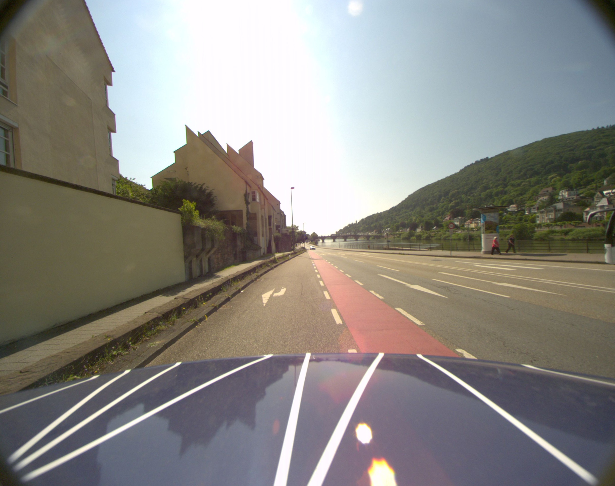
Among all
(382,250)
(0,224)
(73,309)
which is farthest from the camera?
(382,250)

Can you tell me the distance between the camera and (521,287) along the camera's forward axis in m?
7.60

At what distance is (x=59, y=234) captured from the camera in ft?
13.9

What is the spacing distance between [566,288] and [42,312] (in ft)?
45.7

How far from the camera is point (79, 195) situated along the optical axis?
4.66m

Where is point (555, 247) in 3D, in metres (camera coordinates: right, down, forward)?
(19.55, 0.19, 17.10)

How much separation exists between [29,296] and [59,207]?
1.72 metres

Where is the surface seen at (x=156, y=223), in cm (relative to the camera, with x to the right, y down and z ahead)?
(-526, -76, 747)

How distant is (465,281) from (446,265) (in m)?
6.32

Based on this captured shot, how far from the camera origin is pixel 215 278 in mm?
10568

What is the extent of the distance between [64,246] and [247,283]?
5.66 meters

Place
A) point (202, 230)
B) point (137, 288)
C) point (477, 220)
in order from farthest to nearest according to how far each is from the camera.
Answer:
point (477, 220) > point (202, 230) > point (137, 288)

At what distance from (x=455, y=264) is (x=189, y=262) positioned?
1674 cm

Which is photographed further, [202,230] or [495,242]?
[495,242]

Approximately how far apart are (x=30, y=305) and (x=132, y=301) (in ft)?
8.19

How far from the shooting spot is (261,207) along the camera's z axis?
29730 mm

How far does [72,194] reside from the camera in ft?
14.8

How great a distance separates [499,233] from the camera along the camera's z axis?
1929 centimetres

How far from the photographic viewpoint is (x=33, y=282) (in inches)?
149

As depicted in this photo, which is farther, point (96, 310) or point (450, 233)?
point (450, 233)

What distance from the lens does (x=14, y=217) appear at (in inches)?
140

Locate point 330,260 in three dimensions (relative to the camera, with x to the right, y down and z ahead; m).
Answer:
(2.17, 1.50, 21.18)

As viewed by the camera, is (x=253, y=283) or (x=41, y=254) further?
(x=253, y=283)
